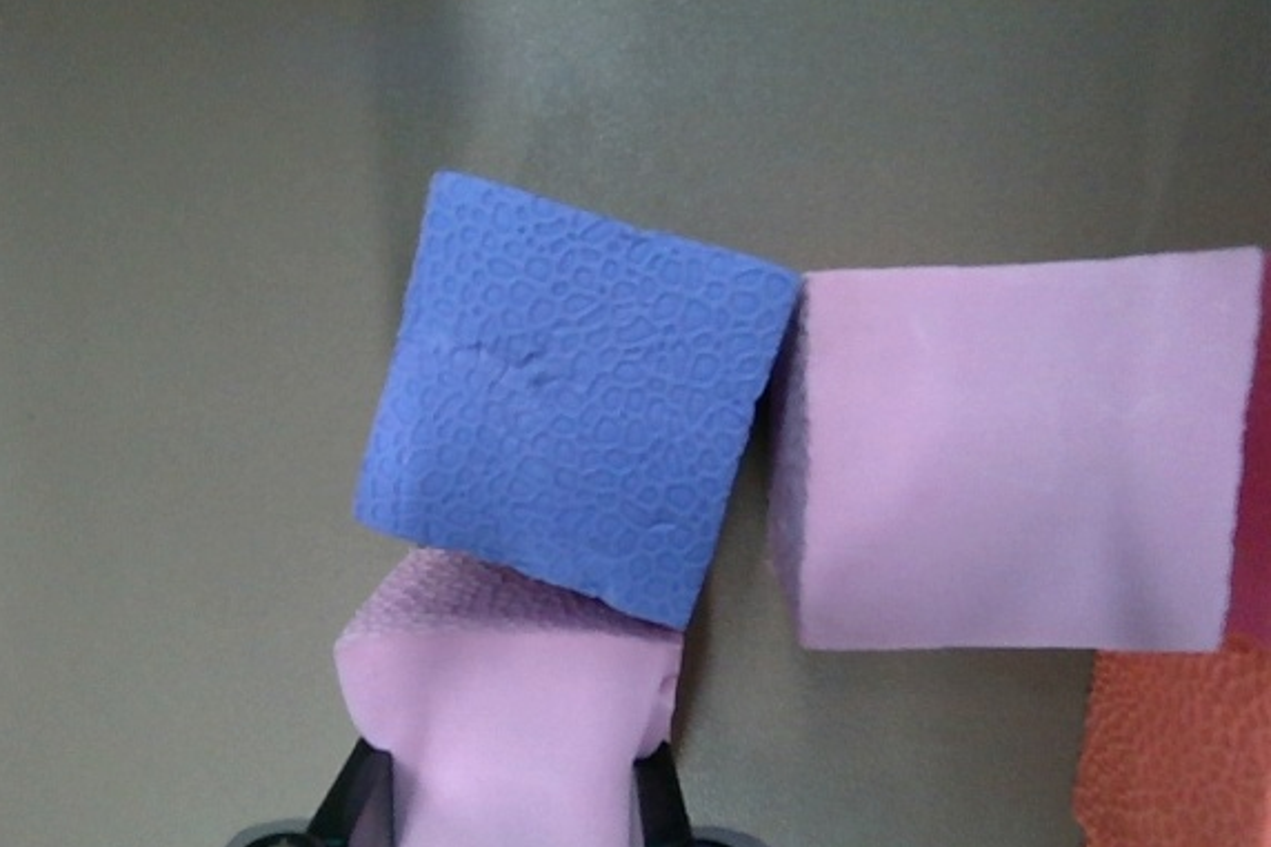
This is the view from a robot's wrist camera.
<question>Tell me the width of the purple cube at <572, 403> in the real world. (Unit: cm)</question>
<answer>5.8 centimetres.</answer>
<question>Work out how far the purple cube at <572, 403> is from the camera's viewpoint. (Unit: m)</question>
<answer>0.136 metres.</answer>
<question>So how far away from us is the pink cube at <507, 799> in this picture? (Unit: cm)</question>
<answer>14.2 centimetres.</answer>
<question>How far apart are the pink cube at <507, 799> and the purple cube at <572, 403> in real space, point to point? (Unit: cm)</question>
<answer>6.6 centimetres.</answer>
